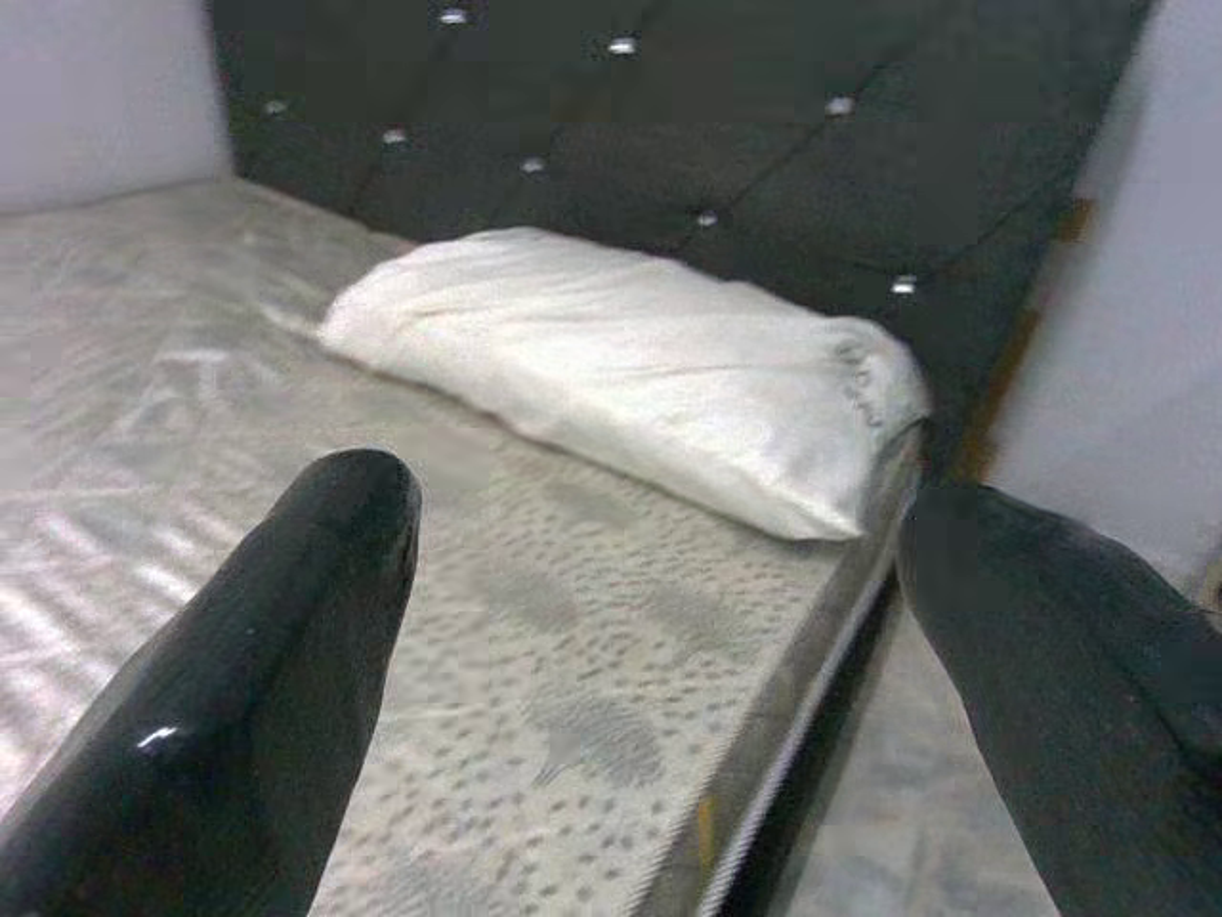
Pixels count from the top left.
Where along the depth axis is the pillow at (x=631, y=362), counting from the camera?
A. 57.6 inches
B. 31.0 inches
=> B
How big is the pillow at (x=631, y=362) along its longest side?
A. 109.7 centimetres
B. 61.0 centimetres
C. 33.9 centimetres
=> B
